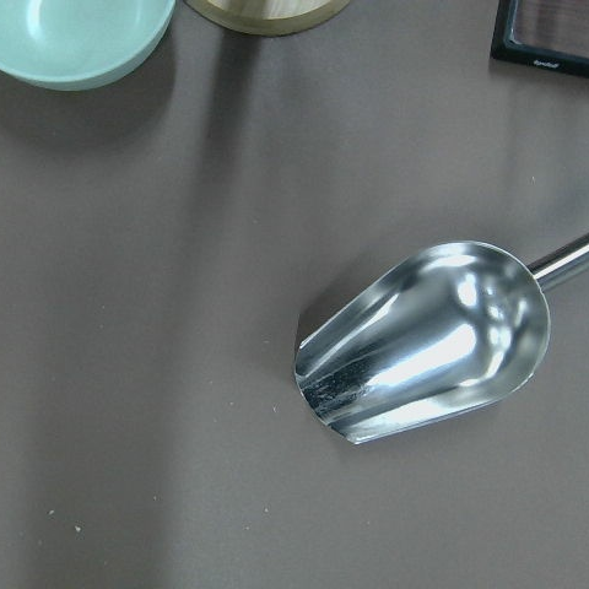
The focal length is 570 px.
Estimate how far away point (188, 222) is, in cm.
36.1
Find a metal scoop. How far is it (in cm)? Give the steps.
Location: (426, 345)
Edges: (447, 243), (499, 399)
Size in pixels = sqrt((499 - 447)^2 + (399 - 243)^2) = 164 px
True size ≈ 9.5 cm
Depth = focal length * true size / size in pixels = 570 * 9.5 / 164 = 33.0 cm
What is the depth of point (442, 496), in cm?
35.9
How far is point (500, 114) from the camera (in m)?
0.367
